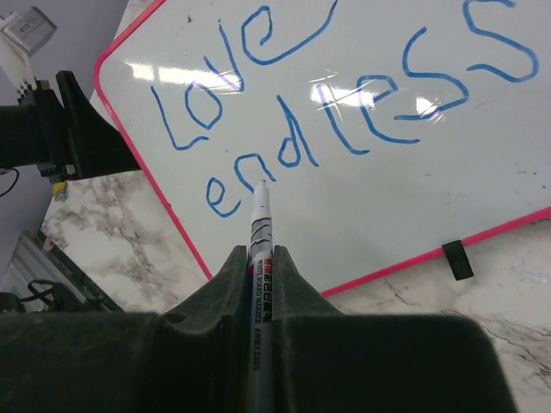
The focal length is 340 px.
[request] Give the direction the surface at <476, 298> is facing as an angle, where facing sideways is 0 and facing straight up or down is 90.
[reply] 90 deg.
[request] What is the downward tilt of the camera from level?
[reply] 56 deg.
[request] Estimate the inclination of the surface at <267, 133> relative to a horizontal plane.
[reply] 31 deg.
